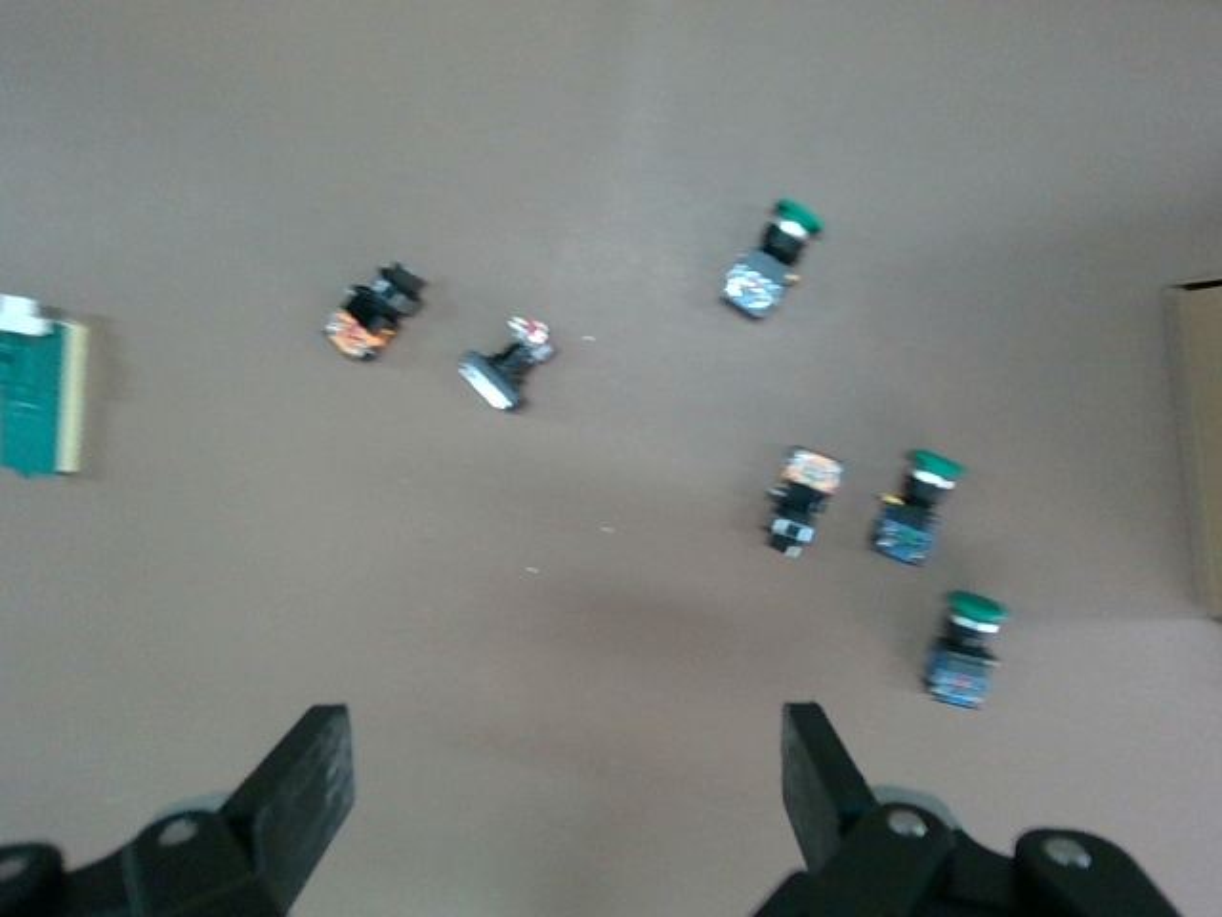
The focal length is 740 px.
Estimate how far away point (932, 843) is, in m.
0.100
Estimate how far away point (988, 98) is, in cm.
50.5
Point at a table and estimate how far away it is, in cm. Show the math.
Position in the image: (566, 782)
Opposite edges: (105, 458), (1173, 458)
Size in the image = 1173 - 105 = 1068 px
Real size ≈ 82.1 cm
Distance = focal length * real size / size in the image = 740 * 82.1 / 1068 = 56.9 cm
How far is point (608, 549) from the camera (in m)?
0.570
